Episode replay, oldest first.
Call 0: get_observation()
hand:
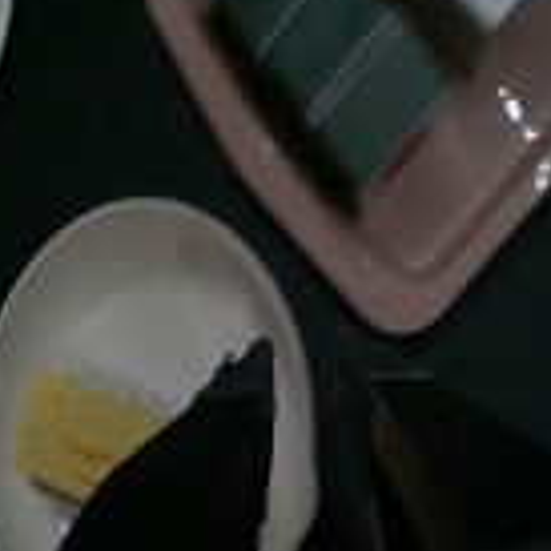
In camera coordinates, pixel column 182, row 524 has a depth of 7.9 cm.
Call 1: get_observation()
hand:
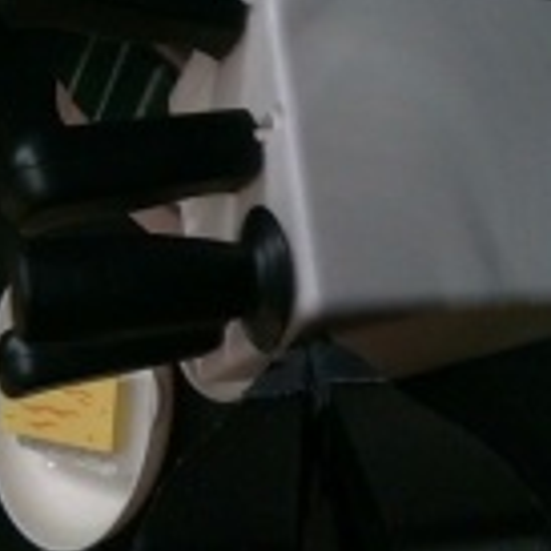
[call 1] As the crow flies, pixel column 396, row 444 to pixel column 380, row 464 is 0.5 cm.
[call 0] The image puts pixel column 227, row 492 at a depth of 8.6 cm.
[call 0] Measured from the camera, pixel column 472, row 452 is 9.0 cm away.
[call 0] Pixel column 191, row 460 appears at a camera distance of 9.3 cm.
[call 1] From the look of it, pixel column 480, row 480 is 8.3 cm from the camera.
